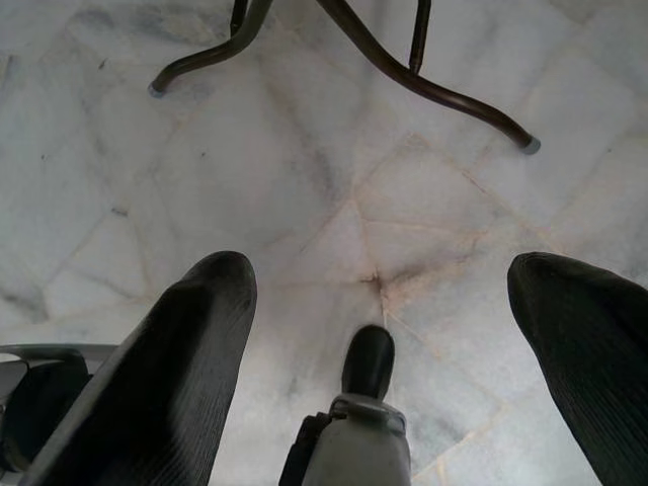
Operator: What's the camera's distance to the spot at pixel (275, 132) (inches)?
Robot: 27.5 in
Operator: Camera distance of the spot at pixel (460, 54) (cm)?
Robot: 66.8 cm
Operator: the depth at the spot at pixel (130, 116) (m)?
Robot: 0.757 m
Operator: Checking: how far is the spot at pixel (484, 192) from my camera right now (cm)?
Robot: 64.2 cm
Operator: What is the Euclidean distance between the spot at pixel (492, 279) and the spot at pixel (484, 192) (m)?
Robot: 0.137 m
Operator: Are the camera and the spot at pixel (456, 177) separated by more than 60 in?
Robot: no
